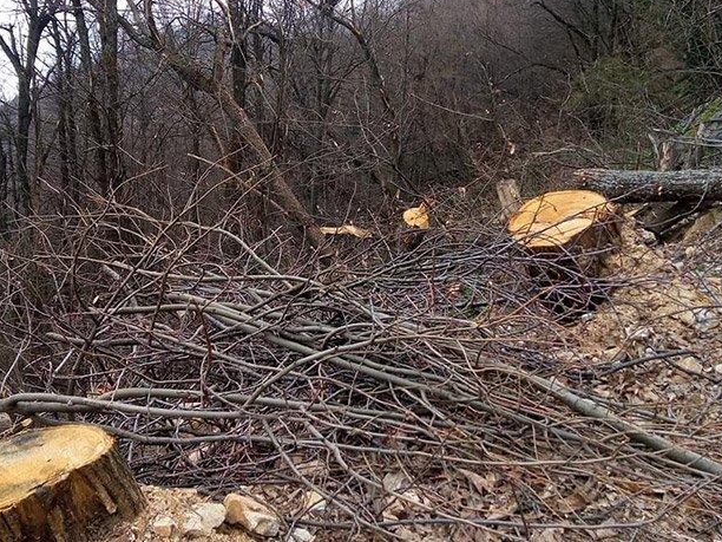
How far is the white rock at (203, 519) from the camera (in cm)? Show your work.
Edges: (183, 519), (225, 519)
Real span ≈ 14.0 cm
Span in the image = 225 − 183 = 42 px
Focal length ≈ 580 px
Depth = focal length × real span / span in the image = 580 × 14.0 / 42 = 193.3 cm
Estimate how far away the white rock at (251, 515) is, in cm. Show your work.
Edges: (222, 502), (280, 530)
Real span ≈ 21.7 cm
Span in the image = √((280 − 222)² + (530 − 502)²) = 64 px
Depth = focal length × real span / span in the image = 580 × 21.7 / 64 = 196.7 cm
